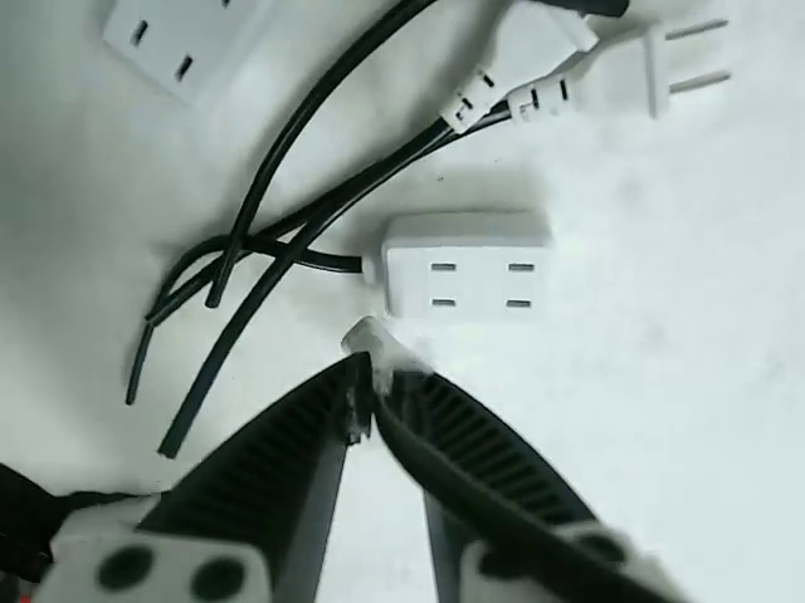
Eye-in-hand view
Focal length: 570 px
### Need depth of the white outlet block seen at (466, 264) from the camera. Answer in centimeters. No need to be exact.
~16 cm

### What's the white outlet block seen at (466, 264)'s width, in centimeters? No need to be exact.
~3 cm

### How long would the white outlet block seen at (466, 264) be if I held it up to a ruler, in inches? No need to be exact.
~2 in

